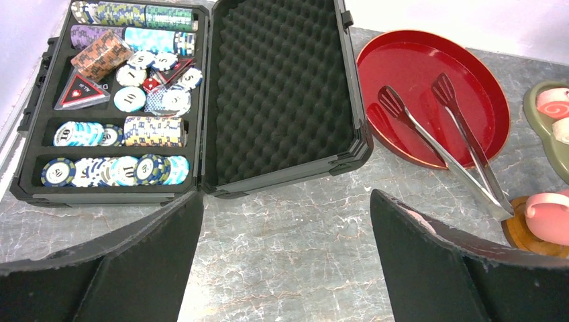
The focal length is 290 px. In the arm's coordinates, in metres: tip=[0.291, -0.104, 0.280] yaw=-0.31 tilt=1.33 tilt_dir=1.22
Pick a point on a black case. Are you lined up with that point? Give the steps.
Black case: at (275, 123)
Spot straight below the gripper: (254, 260)
Error right in the picture ≈ 0.014 m
Error up in the picture ≈ 0.153 m
Picture right, in the arm's axes = (cos(yaw), sin(yaw)) = (cos(-0.31), sin(-0.31)) = (0.952, -0.305)
Picture up, in the arm's axes = (-sin(yaw), cos(yaw)) = (0.305, 0.952)
Move = error right × picture right + error up × picture up = 0.014 × (0.952, -0.305) + 0.153 × (0.305, 0.952) = (0.060, 0.141) m
Target = tip + move = (0.291, -0.104) + (0.060, 0.141) = (0.351, 0.037) m
Length of the move = √(0.060² + 0.141²) = 0.153 m
Lined up (within 0.02 m)? 0.153 ≥ 0.02, so no
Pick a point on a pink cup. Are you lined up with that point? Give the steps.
Pink cup: at (546, 204)
Spot straight below the gripper: (254, 260)
Error right in the picture ≈ 0.402 m
Error up in the picture ≈ 0.067 m
Picture right, in the arm's axes = (cos(yaw), sin(yaw)) = (cos(-0.31), sin(-0.31)) = (0.952, -0.305)
Picture up, in the arm's axes = (-sin(yaw), cos(yaw)) = (0.305, 0.952)
Move = error right × picture right + error up × picture up = 0.402 × (0.952, -0.305) + 0.067 × (0.305, 0.952) = (0.403, -0.059) m
Target = tip + move = (0.291, -0.104) + (0.403, -0.059) = (0.694, -0.163) m
Length of the move = √(0.403² + (-0.059)²) = 0.407 m
Lined up (within 0.02 m)? 0.407 ≥ 0.02, so no
